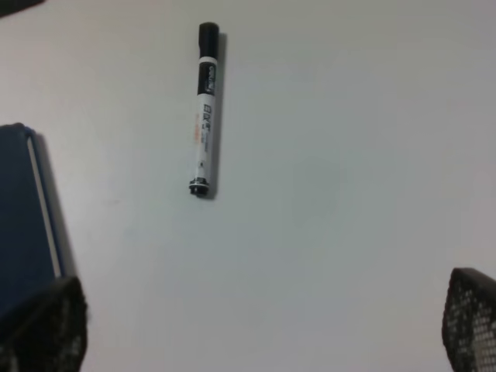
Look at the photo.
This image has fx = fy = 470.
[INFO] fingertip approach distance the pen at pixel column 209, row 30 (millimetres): 302
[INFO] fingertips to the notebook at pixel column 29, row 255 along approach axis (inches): 7.9
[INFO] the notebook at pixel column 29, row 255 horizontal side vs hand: left
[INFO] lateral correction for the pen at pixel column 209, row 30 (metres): left 0.033
